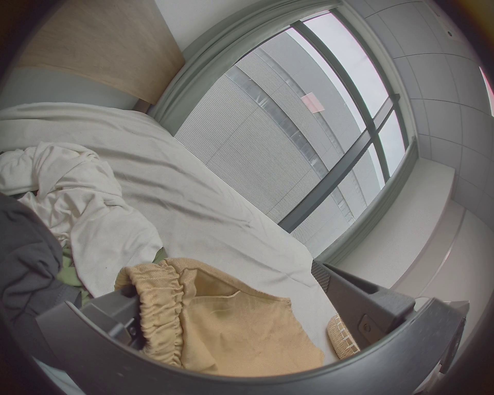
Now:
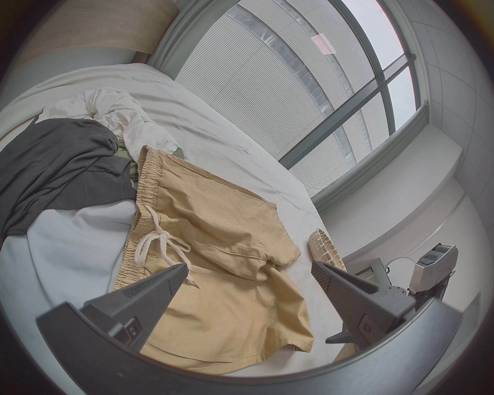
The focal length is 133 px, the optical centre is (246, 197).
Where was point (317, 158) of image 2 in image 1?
[318, 218]
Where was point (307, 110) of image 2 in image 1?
[306, 171]
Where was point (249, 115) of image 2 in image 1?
[248, 179]
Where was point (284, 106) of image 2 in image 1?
[283, 168]
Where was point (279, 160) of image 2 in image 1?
[280, 224]
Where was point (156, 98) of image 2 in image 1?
[144, 159]
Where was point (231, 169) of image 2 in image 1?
[234, 264]
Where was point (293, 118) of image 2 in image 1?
[293, 180]
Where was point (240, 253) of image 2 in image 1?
out of view
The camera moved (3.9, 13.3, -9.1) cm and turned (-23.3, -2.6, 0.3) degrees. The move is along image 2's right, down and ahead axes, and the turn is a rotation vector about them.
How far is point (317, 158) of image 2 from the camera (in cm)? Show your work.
In image 1: (318, 218)
Lens distortion: too large to triangulate
Estimated depth ≈ 136.5 cm
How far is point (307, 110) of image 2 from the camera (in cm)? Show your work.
In image 1: (306, 171)
Lens distortion: too large to triangulate
Estimated depth ≈ 109.7 cm
